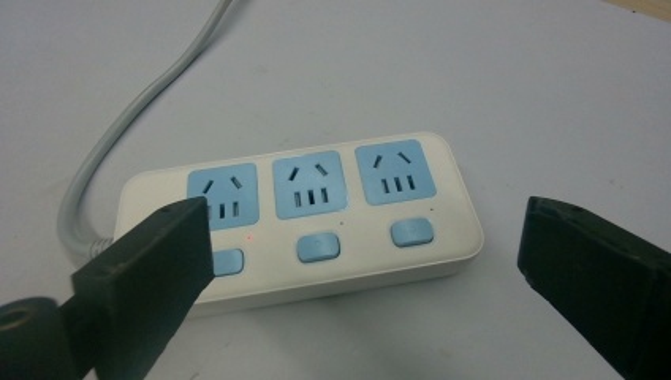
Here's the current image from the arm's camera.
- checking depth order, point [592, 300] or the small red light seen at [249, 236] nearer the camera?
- Point [592, 300].
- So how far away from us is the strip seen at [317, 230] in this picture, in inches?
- About 6.1 in.
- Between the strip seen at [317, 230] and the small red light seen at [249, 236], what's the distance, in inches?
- About 1.2 in.
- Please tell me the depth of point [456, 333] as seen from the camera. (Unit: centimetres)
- About 15.9 cm.
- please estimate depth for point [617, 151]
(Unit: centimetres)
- About 20.6 cm.
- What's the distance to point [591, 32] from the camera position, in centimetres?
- About 25.8 cm.
